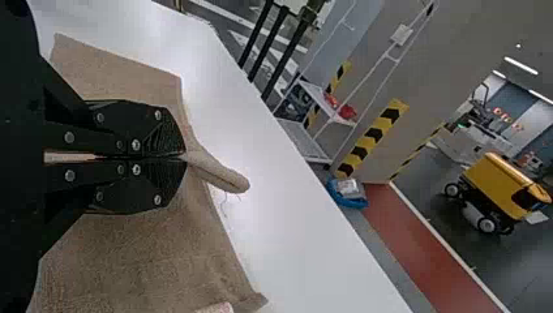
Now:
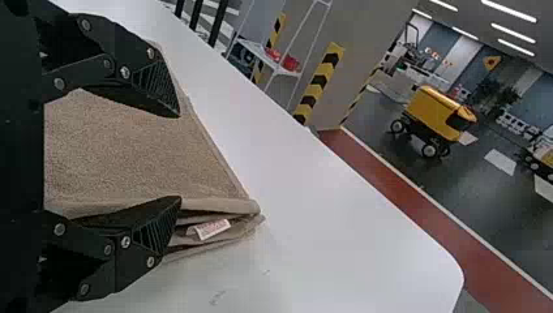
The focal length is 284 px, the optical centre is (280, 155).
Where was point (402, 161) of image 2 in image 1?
[453, 231]
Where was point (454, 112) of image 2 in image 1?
[524, 189]
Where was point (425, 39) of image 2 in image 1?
[496, 99]
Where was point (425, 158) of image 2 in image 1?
[481, 232]
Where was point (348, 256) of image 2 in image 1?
out of view
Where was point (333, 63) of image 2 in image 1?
[392, 118]
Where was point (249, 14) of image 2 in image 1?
[315, 59]
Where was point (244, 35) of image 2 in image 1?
[306, 77]
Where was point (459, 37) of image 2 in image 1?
[536, 101]
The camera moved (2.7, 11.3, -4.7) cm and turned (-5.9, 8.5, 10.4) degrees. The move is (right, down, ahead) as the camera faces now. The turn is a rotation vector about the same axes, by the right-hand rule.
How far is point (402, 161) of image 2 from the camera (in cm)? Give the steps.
In image 1: (453, 231)
Lens distortion: small
With the camera's turn undone = (453, 231) rotated by (5.9, -8.5, -10.4) degrees = (405, 170)
Parallax in y = 170 - 161 = 9 px, too small to triangulate
Depth ≈ 323.9 cm
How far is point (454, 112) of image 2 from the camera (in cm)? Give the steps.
In image 1: (524, 189)
Lens distortion: small
With the camera's turn undone = (524, 189) rotated by (5.9, -8.5, -10.4) degrees = (458, 121)
Parallax in y = 121 - 112 = 9 px, too small to triangulate
Depth ≈ 340.6 cm
